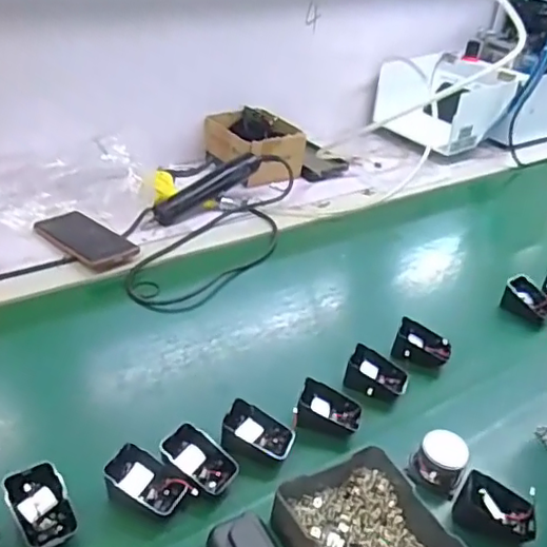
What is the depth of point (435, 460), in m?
0.578
